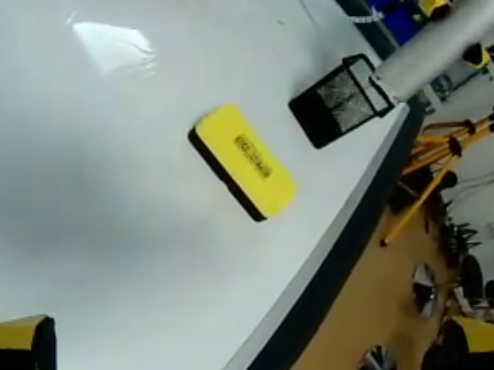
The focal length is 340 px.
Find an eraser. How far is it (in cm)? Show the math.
Pixel: (245, 163)
Opposite edges: (207, 114), (281, 209)
Apparent size = sqrt((281 - 207)**2 + (209 - 114)**2) = 120 px
Actual size ~ 11.0 cm
Depth = focal length * actual size / apparent size = 340 * 11.0 / 120 = 31.2 cm
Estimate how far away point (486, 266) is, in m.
2.48
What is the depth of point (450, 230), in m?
2.38
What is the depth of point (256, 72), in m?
0.41
